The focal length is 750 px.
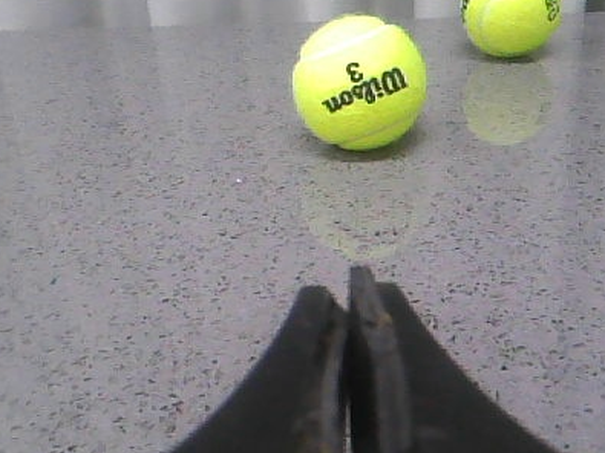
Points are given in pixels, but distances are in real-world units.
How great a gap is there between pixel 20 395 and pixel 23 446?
23 millimetres

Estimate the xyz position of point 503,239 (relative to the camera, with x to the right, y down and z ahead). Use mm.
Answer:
(80, 5, 297)

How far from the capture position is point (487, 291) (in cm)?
26.7

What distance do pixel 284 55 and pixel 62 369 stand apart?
35.6 centimetres

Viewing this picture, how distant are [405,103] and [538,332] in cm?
14.9

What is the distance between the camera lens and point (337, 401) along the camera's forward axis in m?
0.10

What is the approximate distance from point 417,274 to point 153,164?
0.554ft

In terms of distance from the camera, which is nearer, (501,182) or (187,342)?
(187,342)

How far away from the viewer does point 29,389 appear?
24.2cm

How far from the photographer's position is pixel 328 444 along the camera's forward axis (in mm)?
81

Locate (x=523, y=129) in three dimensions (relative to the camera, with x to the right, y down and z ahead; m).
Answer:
(0.118, -0.052, 0.395)

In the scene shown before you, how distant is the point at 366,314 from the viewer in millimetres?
107

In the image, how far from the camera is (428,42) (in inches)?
21.96

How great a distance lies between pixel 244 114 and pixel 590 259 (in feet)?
0.76

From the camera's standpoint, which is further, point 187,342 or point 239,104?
point 239,104

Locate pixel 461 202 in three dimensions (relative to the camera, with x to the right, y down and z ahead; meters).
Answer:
(0.070, -0.010, 0.327)

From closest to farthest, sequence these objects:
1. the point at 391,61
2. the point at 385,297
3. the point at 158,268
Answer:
the point at 385,297, the point at 158,268, the point at 391,61

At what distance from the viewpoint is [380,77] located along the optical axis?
1.138 feet

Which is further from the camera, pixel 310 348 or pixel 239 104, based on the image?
pixel 239 104

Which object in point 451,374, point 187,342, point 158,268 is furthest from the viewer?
point 158,268

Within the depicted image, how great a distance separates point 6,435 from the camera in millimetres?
225

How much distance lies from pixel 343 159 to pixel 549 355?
17.0cm

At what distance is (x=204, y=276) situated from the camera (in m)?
0.29
